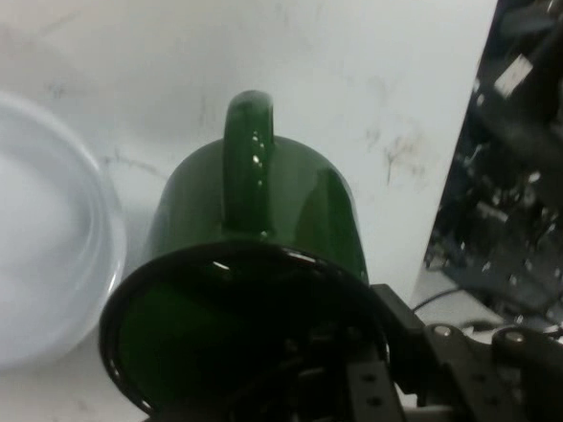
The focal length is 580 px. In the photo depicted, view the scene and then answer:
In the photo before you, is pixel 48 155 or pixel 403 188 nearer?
pixel 48 155

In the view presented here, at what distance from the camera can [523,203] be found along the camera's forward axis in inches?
29.87

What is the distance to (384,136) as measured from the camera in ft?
1.20

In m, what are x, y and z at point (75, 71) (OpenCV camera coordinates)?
(-0.120, -0.081, 0.339)

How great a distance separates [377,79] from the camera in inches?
14.13

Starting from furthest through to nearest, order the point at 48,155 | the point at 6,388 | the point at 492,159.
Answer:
the point at 492,159 → the point at 6,388 → the point at 48,155

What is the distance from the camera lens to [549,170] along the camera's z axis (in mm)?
708

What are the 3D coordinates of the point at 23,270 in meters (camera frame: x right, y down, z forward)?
(-0.156, 0.036, 0.354)

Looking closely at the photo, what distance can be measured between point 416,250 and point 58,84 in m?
0.24

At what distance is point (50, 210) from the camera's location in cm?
35.1

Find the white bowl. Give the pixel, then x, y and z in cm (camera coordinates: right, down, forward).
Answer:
[33, 254], at (-15.0, 2.6, 35.4)

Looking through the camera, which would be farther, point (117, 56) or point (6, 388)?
point (6, 388)

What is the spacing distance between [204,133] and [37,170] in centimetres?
10.0

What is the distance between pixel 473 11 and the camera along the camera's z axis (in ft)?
1.17

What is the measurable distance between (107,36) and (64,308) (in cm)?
16.1

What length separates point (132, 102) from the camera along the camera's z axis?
346mm

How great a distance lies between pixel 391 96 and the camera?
0.36m

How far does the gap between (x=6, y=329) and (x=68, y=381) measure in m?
0.06

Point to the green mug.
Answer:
(254,274)
